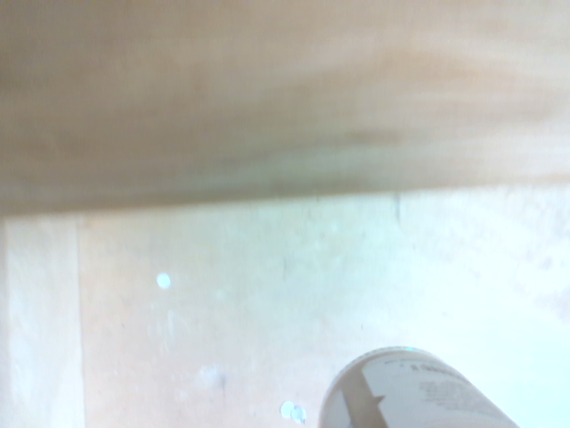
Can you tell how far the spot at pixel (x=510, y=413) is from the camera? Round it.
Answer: 34 cm.
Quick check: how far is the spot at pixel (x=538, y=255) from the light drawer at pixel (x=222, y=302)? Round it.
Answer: 20 cm.
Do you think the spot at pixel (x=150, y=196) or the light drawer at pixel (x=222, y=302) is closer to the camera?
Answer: The spot at pixel (x=150, y=196).
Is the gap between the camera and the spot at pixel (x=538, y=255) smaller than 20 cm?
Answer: No.
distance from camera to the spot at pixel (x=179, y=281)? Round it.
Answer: 34 cm.
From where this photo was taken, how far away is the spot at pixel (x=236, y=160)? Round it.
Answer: 16 cm.
